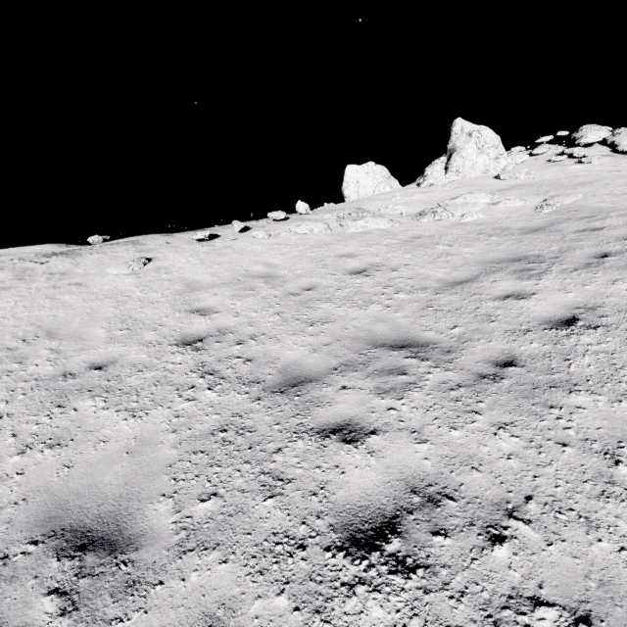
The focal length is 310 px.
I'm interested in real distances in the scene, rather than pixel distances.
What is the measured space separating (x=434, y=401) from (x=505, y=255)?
17.8 ft

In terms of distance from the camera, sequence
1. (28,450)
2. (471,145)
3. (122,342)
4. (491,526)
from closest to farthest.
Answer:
(491,526)
(28,450)
(122,342)
(471,145)

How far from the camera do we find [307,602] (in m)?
2.04

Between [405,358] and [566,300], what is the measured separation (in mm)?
2932

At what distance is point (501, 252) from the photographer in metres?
7.58

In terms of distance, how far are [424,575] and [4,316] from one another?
8265 mm

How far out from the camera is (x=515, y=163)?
13992mm

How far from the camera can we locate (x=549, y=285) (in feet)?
18.2

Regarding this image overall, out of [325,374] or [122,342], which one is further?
[122,342]

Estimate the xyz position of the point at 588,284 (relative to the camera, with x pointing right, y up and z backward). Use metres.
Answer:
(4.64, 0.49, -5.29)

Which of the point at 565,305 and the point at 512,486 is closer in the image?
the point at 512,486

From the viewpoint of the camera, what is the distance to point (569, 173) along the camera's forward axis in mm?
11648

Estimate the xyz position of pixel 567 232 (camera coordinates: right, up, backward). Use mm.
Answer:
(6301, 2003, -7770)

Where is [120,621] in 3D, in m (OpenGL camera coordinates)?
(-1.27, -2.02, -2.05)

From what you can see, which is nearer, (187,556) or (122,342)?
(187,556)

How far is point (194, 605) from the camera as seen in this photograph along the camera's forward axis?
2.09m

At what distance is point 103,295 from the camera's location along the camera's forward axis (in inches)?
286

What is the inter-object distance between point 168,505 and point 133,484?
520mm

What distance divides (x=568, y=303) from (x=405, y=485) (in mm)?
4263

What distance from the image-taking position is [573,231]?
7738 mm

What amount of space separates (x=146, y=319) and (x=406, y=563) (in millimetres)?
5863

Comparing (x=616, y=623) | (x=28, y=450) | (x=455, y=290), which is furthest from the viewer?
(x=455, y=290)

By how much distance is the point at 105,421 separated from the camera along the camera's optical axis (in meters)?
3.89
